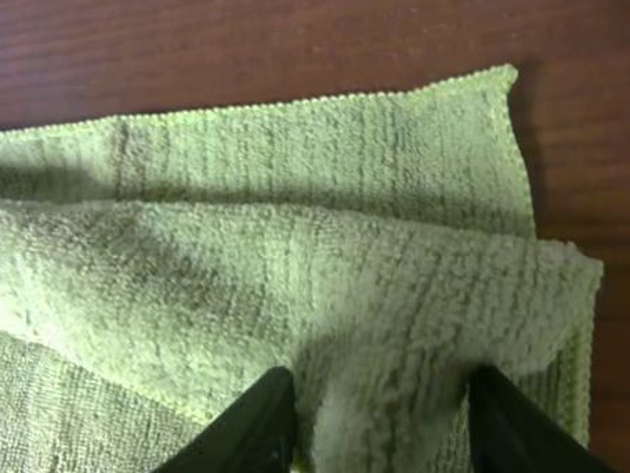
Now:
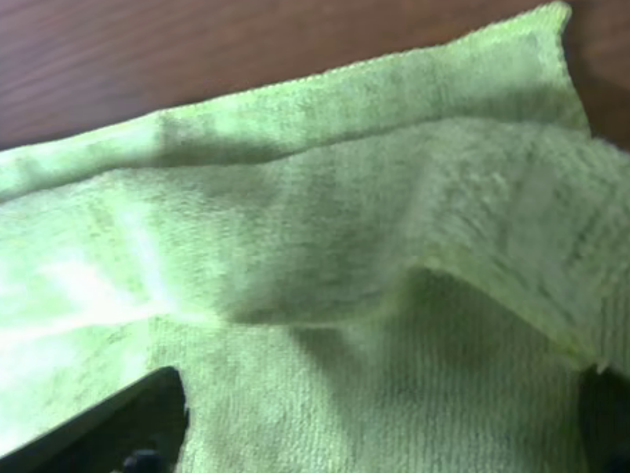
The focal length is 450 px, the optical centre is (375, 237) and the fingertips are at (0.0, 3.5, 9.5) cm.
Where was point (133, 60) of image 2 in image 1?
[103, 60]
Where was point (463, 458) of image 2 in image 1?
out of view
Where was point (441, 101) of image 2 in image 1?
[398, 143]
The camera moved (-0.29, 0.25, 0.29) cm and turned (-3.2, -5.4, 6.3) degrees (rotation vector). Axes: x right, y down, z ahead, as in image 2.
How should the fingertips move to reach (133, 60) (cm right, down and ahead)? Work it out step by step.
Match in image 1: (103, 60)
Lens distortion: small
With the camera's turn undone = (103, 60) rotated by (3.2, 5.4, -6.3) degrees = (135, 69)
Parallax in y = 69 - 60 = 9 px, too small to triangulate
Estimated depth ~ 17.2 cm
Right of the camera ~ -9.4 cm
Down from the camera ~ -6.8 cm
From the fingertips = (right, down, depth) - fingertips = (-9.4, -6.8, 17.2) - (0.0, 3.5, 9.5) = (-9.4, -10.3, 7.7) cm
Between the fingers? no
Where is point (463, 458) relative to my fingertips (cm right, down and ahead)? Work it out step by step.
Match in image 1: out of view, so can't triangulate
Estimated depth ~ 10.1 cm
Right of the camera = (x - centre x) * depth / focal length = (463 - 375) * 10.1 / 450 = 2.0 cm
Down from the camera = (y - centre y) * depth / focal length = (458 - 237) * 10.1 / 450 = 5.0 cm
From the fingertips = (right, down, depth) - fingertips = (2.0, 5.0, 10.1) - (0.0, 3.5, 9.5) = (2.0, 1.5, 0.6) cm
Between the fingers? maybe
